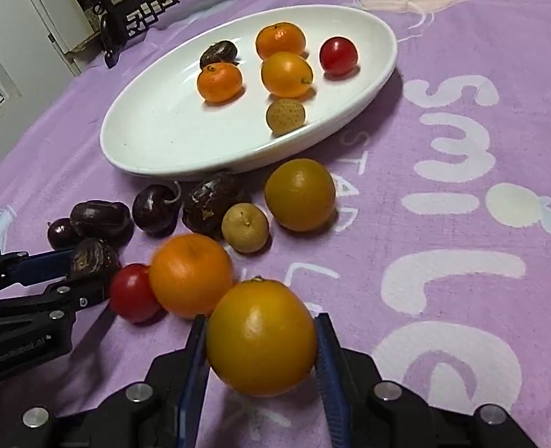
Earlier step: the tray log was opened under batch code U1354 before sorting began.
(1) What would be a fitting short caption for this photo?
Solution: Robot gripper sorting small fruits
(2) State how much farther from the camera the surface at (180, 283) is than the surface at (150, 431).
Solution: 8.6 cm
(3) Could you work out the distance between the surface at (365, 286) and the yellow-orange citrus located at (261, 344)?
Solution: 7.5 cm
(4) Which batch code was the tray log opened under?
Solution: U1354
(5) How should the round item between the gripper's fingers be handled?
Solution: Grip it gently but securely so that it isn't squashed or dropped.
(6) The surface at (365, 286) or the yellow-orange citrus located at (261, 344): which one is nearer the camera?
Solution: the yellow-orange citrus located at (261, 344)
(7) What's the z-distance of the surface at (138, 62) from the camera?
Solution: 45.6 cm
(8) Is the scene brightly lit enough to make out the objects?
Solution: Yes, it's well lit
